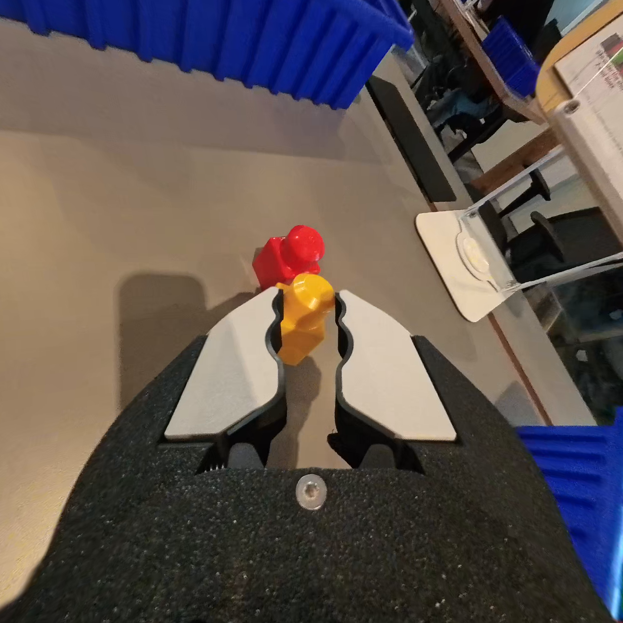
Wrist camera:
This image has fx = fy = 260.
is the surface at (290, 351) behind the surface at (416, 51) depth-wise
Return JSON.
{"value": false}
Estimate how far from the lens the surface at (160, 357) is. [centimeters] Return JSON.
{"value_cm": 15.4}
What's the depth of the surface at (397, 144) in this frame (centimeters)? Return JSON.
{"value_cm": 42.6}
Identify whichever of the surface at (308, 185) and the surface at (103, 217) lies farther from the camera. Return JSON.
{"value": "surface at (308, 185)"}
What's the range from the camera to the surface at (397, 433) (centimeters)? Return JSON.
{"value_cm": 6.2}
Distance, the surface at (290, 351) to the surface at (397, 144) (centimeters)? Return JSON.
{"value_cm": 42.7}
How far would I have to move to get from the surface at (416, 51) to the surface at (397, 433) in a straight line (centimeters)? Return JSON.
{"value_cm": 494.7}
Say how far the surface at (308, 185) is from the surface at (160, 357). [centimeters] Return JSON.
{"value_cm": 21.6}
